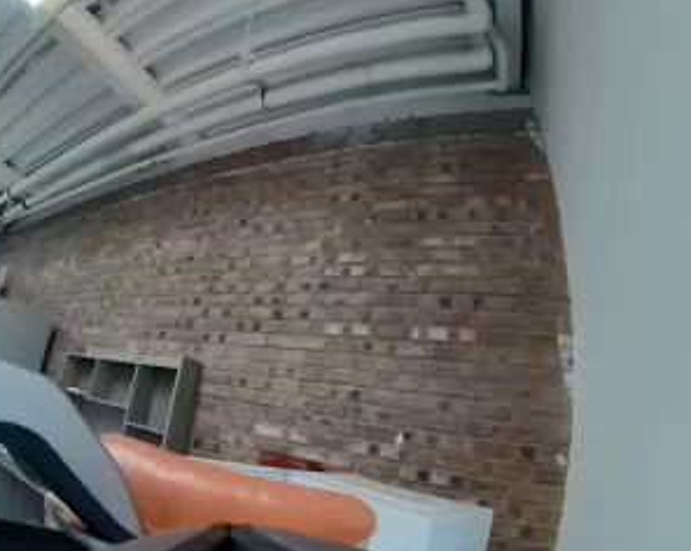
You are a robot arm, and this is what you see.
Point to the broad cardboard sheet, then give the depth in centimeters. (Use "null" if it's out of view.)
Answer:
null
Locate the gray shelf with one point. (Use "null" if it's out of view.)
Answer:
(x=120, y=388)
